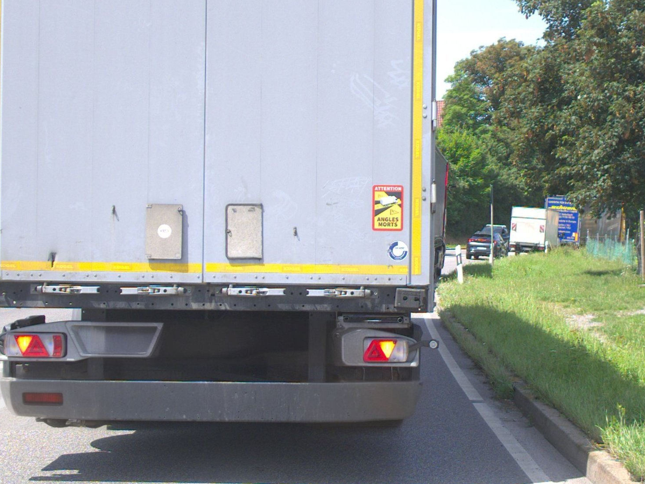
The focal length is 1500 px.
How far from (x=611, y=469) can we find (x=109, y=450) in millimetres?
3307

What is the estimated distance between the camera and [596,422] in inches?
385

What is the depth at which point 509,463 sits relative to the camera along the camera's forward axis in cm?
961

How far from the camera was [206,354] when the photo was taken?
8.42m

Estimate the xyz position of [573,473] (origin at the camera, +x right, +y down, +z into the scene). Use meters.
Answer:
(1.57, 1.44, 9.41)

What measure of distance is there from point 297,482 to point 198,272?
1405 millimetres

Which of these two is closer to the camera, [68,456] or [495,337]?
[68,456]

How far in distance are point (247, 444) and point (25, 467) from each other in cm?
171

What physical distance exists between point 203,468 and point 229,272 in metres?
1.53

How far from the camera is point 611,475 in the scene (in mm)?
8445

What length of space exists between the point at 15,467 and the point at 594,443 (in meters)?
3.64

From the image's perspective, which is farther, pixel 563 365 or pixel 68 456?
pixel 563 365

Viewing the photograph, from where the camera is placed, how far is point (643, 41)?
35.4 m

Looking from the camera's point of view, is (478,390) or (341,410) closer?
(341,410)

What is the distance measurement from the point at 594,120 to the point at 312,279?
29076 mm

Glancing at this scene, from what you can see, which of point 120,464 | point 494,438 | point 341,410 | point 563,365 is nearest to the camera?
point 341,410

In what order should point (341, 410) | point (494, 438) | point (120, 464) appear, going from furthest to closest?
point (494, 438)
point (120, 464)
point (341, 410)

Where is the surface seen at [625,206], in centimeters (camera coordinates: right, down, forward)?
(720, -82, 3580)

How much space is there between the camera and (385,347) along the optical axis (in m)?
8.41

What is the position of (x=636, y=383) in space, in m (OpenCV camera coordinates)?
(2.50, 1.12, 12.00)

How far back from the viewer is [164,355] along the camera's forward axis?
8432 mm

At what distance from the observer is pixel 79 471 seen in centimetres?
889

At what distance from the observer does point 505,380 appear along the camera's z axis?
13.5 m
